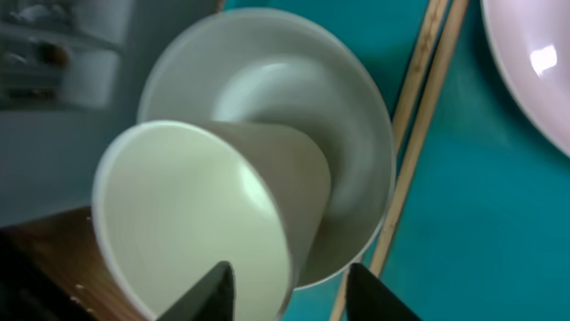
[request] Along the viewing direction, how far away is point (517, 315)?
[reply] 6.0 inches, roughly.
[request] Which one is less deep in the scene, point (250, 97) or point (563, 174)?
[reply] That would be point (563, 174).
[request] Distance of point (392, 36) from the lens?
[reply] 5.9 inches, roughly.
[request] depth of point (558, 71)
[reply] Somewhere near 4.8 inches.
